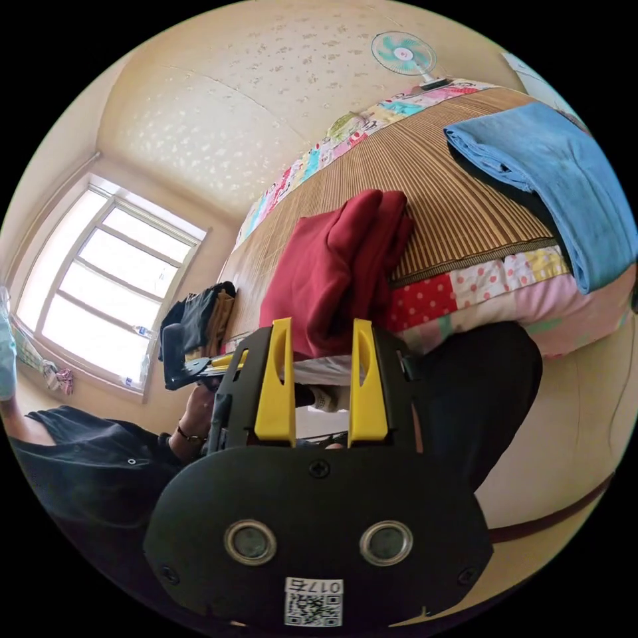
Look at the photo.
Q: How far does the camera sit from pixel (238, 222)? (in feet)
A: about 6.6 ft
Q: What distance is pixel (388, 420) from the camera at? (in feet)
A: about 0.2 ft
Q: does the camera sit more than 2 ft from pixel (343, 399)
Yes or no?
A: yes
